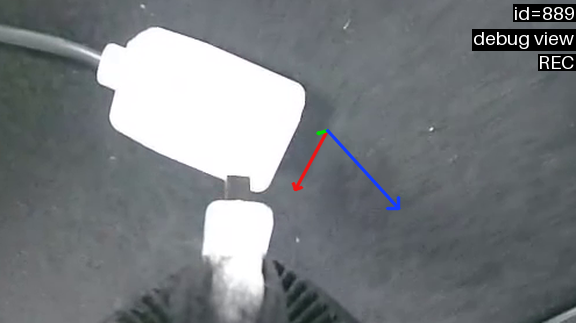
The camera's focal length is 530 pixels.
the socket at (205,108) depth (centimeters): 14.1
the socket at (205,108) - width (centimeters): 3.3
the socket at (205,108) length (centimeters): 5.7
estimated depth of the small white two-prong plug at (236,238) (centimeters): 12.5
